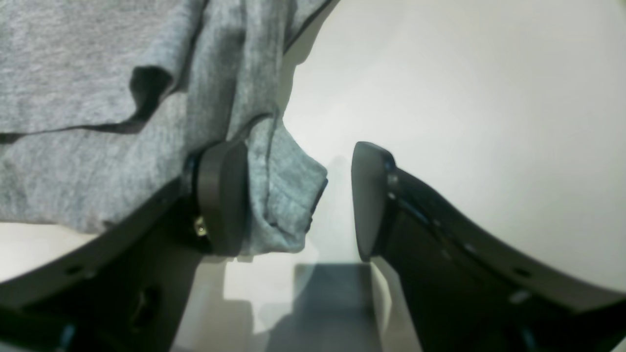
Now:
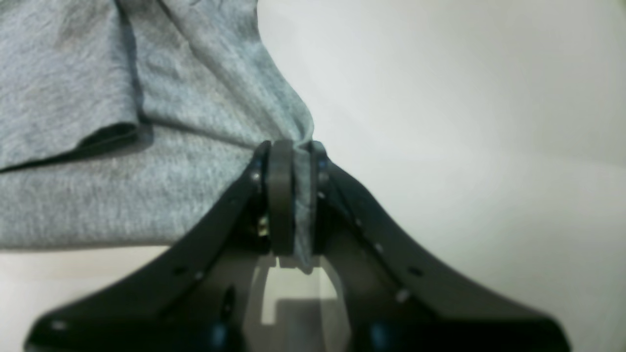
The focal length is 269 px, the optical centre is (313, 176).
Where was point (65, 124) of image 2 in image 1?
out of view
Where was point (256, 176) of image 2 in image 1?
on the gripper
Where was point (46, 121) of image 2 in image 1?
out of view
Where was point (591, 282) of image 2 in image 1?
out of view
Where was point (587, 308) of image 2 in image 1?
out of view
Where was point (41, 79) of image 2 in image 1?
out of view
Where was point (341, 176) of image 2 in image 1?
on the gripper
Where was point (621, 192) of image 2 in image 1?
out of view
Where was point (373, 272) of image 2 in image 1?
on the gripper
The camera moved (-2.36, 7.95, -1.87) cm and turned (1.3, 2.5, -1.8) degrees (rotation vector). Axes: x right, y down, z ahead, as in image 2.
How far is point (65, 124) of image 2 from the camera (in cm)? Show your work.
Match in image 1: out of view, so can't triangulate
Depth: about 10.2 cm
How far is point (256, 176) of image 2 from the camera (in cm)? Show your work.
Match in image 1: it moves with the camera, so can't triangulate
Depth: about 9.2 cm
